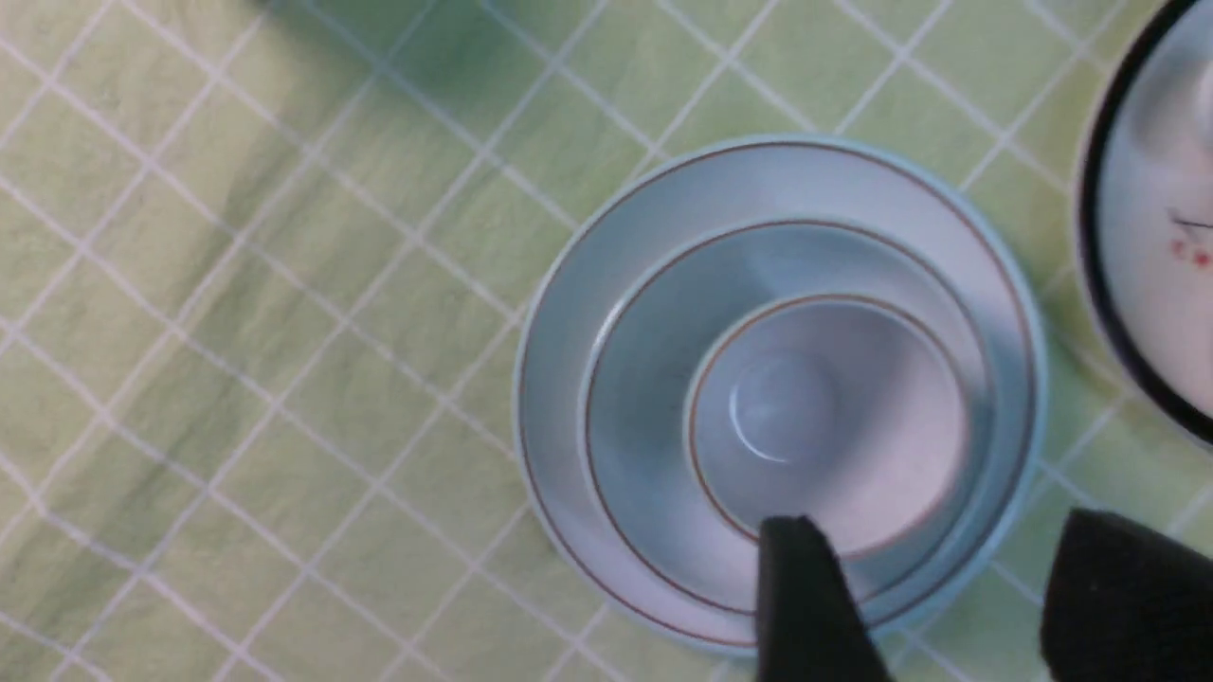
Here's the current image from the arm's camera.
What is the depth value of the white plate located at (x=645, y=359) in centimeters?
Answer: 27.5 centimetres
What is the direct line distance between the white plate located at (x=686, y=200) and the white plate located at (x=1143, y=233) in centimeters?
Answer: 15.5 centimetres
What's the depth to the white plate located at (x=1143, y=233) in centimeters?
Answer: 29.3 centimetres
